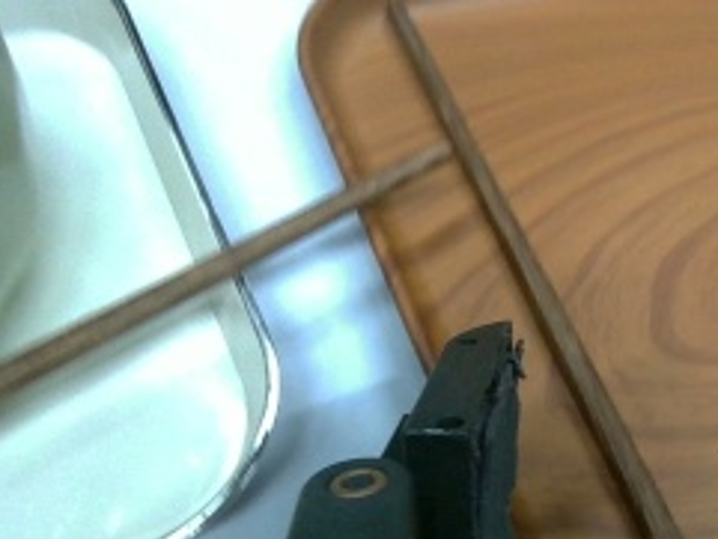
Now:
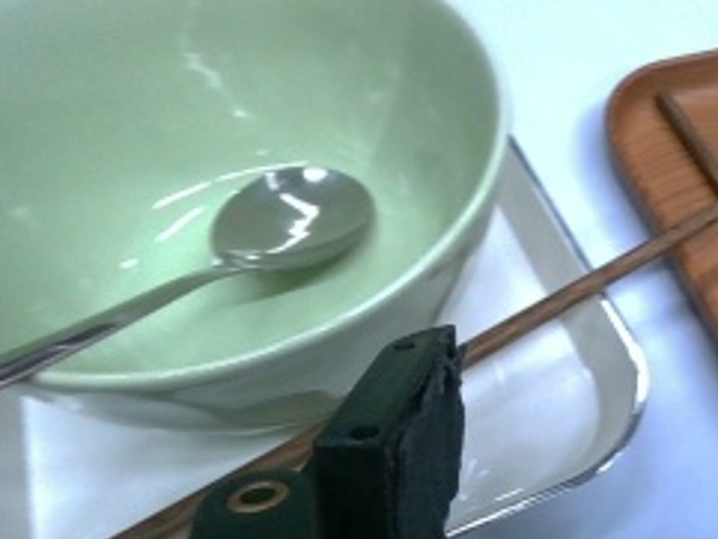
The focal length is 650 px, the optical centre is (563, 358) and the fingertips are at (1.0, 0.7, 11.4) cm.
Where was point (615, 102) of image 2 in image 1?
[319, 14]
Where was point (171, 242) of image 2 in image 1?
out of view
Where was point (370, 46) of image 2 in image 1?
out of view
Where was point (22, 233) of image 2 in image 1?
out of view
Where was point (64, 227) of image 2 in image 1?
out of view
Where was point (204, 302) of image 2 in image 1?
out of view
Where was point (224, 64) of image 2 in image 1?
out of view
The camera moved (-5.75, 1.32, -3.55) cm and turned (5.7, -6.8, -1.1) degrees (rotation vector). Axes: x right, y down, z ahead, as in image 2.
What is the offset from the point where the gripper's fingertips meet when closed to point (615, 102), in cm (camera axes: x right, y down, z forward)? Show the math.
Same point in image 1: (319, 14)
Lens distortion: small
Corrected for the turn = (319, 14) rotated by (-5.7, 6.8, 1.1) degrees = (418, 100)
Disparity in x = 418 - 615 = -197 px
Pixels from centre = 418 - 563 = -145 px
Depth = (focal length · move right - pixels from centre · move ahead) / disparity = (650 · (-5.75) - (-145) · (-3.55)) / (-197) = (-3737.5 - 514.75) / (-197) = -4252.25 / (-197) = 21.6 cm
Right of the camera = (x - centre x) · depth / focal length = (615 - 563) · 21.6 / 650 = 1.7 cm
Down from the camera = (y - centre y) · depth / focal length = (102 - 358) · 21.6 / 650 = -8.5 cm
From the fingertips = (right, down, depth) - fingertips = (1.7, -8.5, 21.6) - (1.0, 0.7, 11.4) = (0.7, -9.2, 10.2) cm
Would the fingertips close on that exact spot? no
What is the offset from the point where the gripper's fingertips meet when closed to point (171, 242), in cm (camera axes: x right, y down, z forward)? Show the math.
Same point in image 1: out of view, so can't triangulate
Depth by eye ≈ 17.1 cm
Right of the camera = (x - centre x) · depth / focal length = (171 - 563) · 17.1 / 650 = -10.3 cm
Down from the camera = (y - centre y) · depth / focal length = (242 - 358) · 17.1 / 650 = -3.1 cm
From the fingertips = (right, down, depth) - fingertips = (-10.3, -3.1, 17.1) - (1.0, 0.7, 11.4) = (-11.3, -3.8, 5.7) cm
Would the fingertips close on that exact spot? no
